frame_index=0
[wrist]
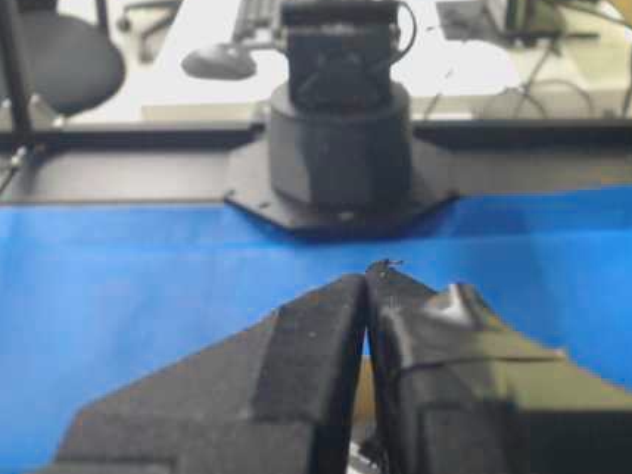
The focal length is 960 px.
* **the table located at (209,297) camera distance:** 69.6 centimetres.
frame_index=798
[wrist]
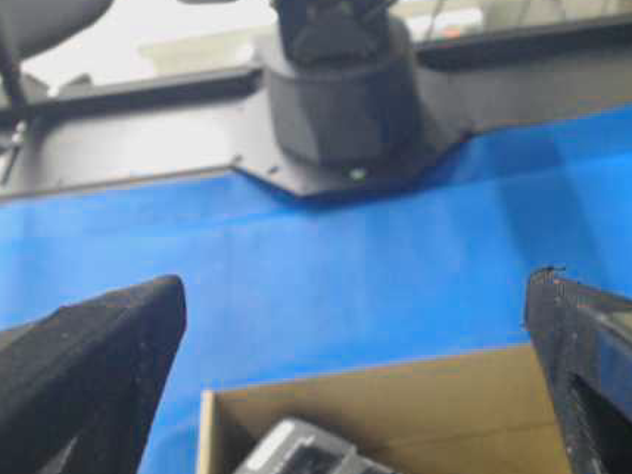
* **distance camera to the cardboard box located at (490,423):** 54.5 centimetres.
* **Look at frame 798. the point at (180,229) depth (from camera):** 74.2 centimetres.
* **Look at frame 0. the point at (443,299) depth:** 13.2 centimetres.
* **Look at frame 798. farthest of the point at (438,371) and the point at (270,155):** The point at (270,155).
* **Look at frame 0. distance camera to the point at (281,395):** 9.8 centimetres.
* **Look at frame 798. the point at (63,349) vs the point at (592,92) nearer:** The point at (63,349).
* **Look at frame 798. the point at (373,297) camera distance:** 65.3 centimetres.
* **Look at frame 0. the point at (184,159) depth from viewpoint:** 92.2 centimetres.
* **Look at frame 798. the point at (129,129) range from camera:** 88.9 centimetres.
